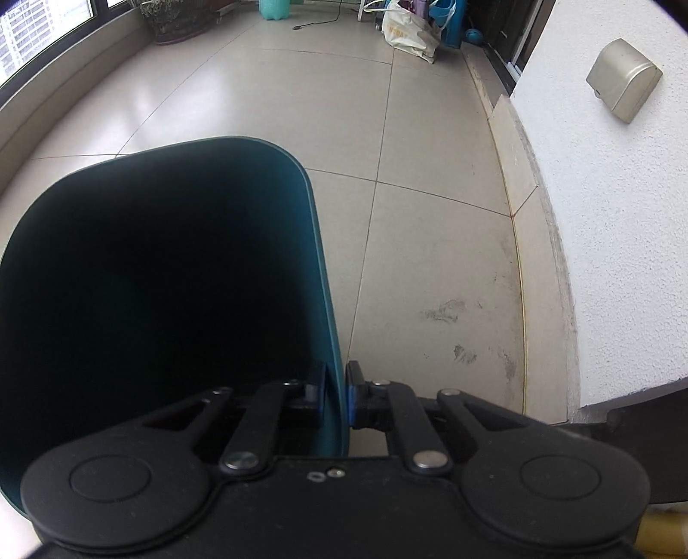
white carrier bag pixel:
column 409, row 32
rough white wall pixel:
column 602, row 237
